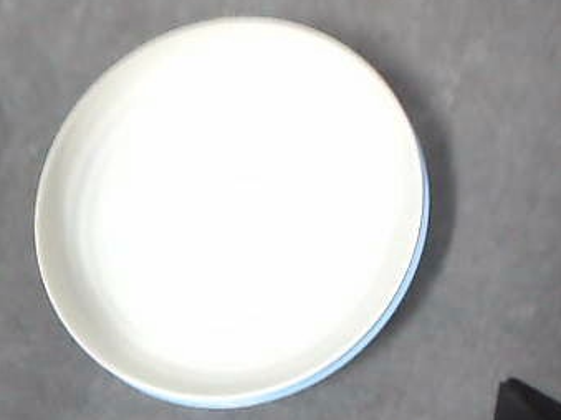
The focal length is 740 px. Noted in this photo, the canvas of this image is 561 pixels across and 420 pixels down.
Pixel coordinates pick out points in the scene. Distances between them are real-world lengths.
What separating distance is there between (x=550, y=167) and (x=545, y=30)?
0.08 metres

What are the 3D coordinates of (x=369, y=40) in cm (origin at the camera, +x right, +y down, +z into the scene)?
(5.0, -9.5, 42.5)

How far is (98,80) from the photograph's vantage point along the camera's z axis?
1.420 feet

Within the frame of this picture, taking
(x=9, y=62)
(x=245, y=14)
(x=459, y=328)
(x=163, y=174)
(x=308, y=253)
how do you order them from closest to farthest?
(x=459, y=328), (x=308, y=253), (x=163, y=174), (x=245, y=14), (x=9, y=62)

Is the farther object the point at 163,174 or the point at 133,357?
the point at 163,174

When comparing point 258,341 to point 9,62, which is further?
point 9,62

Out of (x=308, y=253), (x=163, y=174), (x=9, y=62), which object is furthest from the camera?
(x=9, y=62)

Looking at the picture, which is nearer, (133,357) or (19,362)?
(133,357)

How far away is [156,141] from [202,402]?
154 mm

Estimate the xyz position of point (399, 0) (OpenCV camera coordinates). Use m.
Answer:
(0.066, -0.118, 0.429)

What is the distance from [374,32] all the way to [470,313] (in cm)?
16.8

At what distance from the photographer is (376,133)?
0.38 meters

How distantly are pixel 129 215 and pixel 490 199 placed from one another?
0.19 metres

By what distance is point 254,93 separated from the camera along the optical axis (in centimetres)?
42.0

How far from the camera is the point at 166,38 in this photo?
0.42 m

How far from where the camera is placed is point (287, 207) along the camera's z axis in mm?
398

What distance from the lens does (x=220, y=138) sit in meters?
0.42

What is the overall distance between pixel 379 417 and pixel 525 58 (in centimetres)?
19.6

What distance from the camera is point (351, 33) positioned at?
0.43 meters

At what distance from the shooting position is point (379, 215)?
37.5cm

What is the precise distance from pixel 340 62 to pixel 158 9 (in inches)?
5.74

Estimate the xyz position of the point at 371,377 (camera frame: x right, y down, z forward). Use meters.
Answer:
(0.043, 0.080, 0.356)

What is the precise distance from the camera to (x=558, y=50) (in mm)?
392
